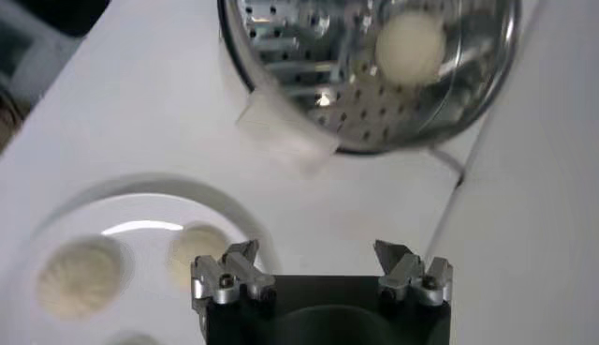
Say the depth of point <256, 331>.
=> The depth is 0.127 metres.
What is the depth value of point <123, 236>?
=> Depth: 0.379 metres.
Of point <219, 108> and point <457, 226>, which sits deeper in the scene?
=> Point <457, 226> is further.
